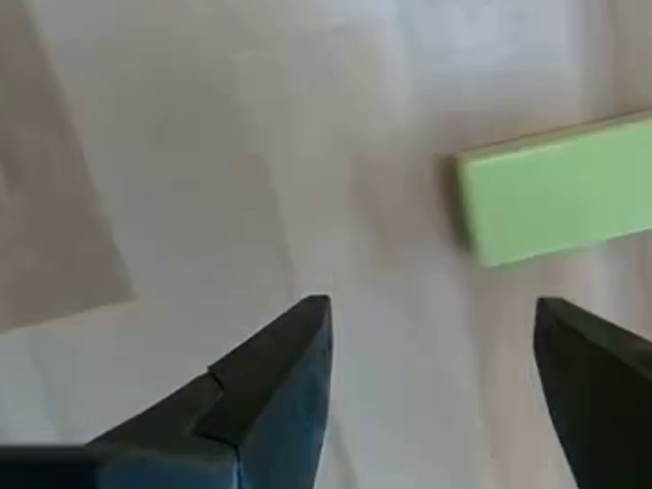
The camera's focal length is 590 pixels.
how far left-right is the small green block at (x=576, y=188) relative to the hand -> 4.1 centimetres right
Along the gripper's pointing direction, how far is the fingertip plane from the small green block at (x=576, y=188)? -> About 5.2 centimetres
